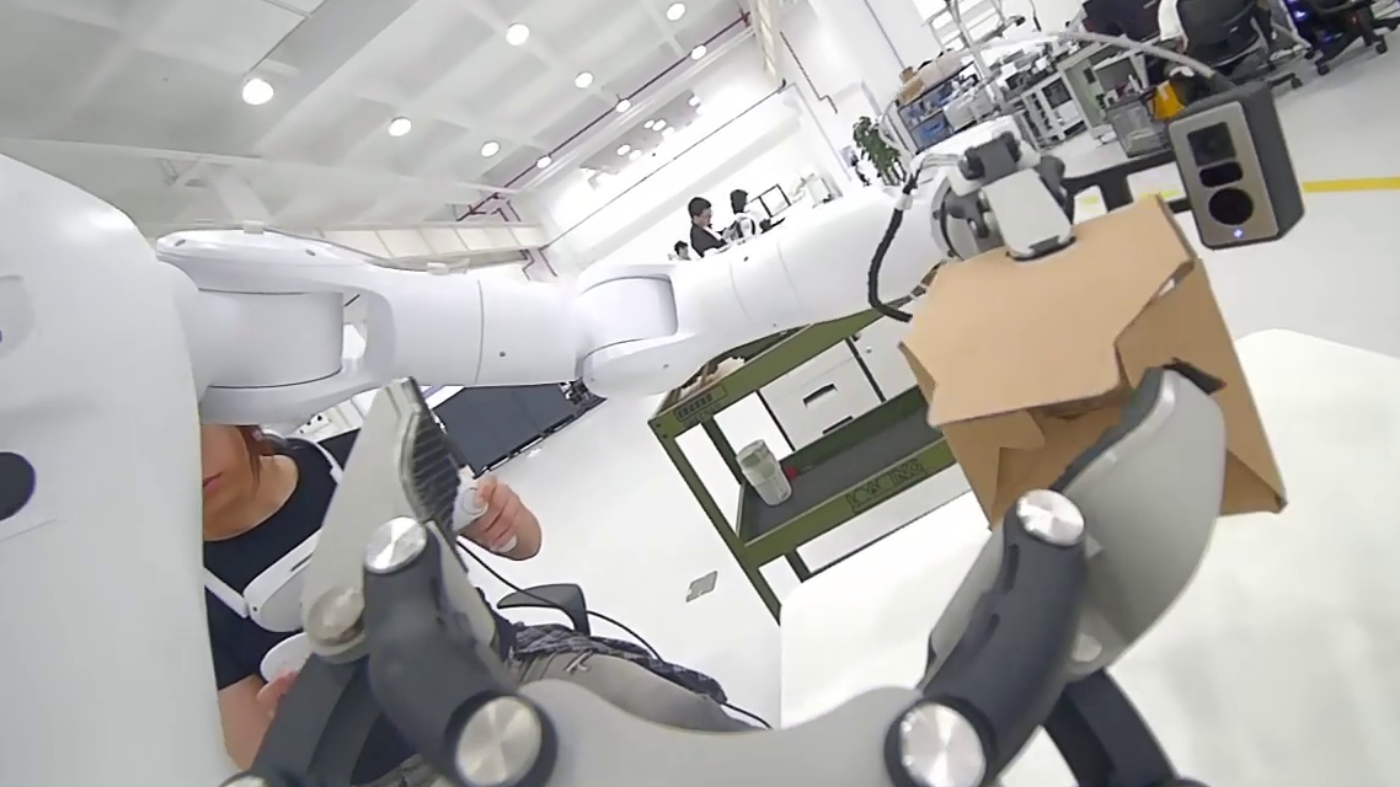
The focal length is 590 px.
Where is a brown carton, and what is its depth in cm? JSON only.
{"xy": [1085, 358], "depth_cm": 14.0}
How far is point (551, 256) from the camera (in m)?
6.27
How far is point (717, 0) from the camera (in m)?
6.52
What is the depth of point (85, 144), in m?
3.49
